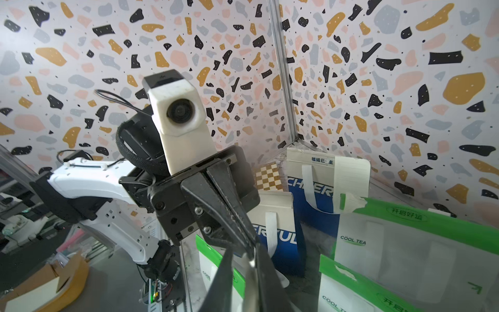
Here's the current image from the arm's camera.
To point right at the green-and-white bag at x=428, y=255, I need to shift 28.6 centimeters to the right and 16.6 centimeters down.
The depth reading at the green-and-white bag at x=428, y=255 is 27.4 centimeters.
